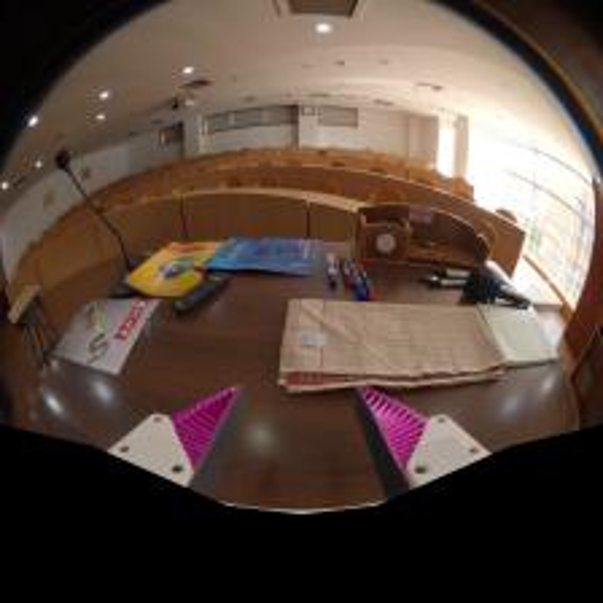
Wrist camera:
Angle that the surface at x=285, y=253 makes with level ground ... 1 deg
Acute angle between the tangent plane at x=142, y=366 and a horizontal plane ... 0 deg
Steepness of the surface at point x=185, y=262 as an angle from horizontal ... 2 deg
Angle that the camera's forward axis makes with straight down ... 53 deg
